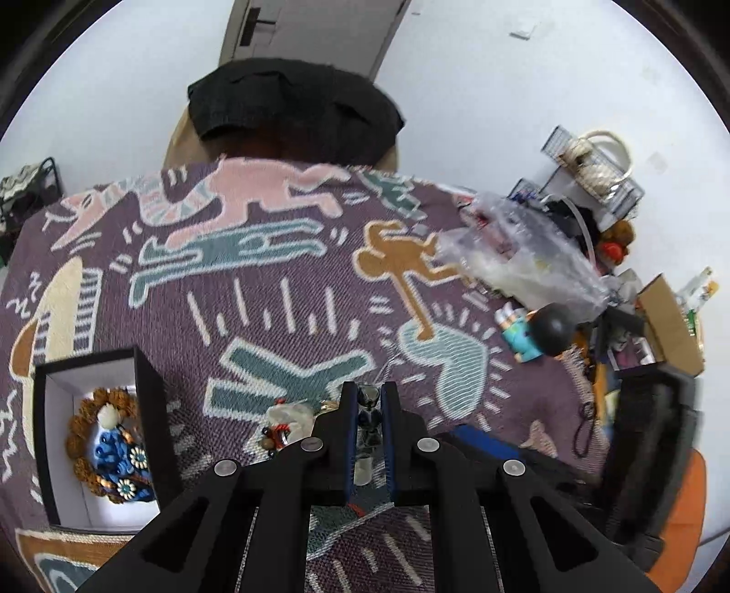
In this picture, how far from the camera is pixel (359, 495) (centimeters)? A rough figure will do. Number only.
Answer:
18
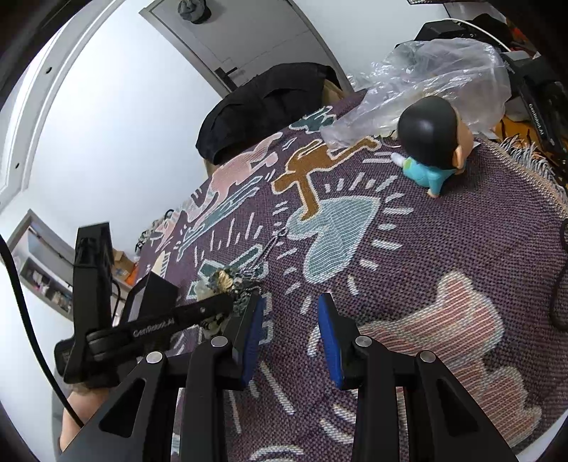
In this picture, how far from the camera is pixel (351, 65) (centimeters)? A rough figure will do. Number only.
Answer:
106
